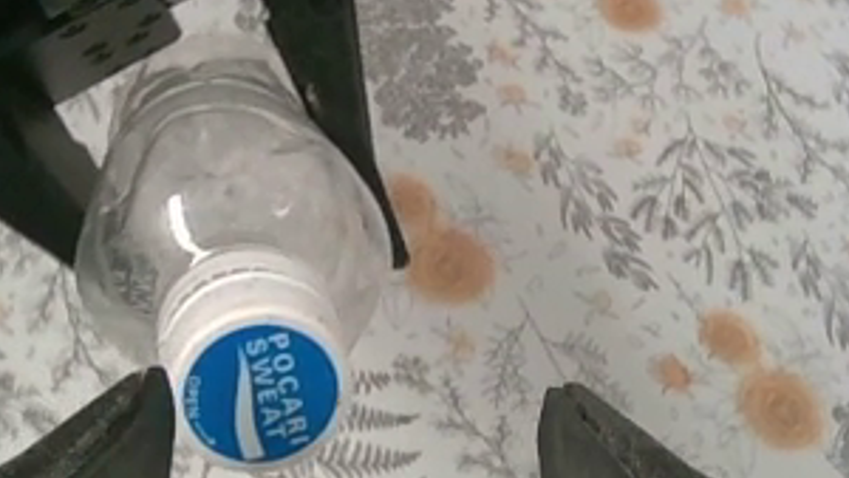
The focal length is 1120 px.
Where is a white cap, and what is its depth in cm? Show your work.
Location: (250, 321)
Edges: (221, 257), (288, 458)
Size in the image = sqrt((288 - 221)**2 + (458 - 257)**2) = 212 px
True size ~ 3.5 cm
Depth = focal length * true size / size in the image = 1120 * 3.5 / 212 = 18.5 cm
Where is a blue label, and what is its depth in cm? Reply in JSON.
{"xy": [261, 391], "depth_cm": 17.4}
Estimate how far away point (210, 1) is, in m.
0.641
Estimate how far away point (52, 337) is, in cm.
51.2
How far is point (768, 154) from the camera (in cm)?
61.3
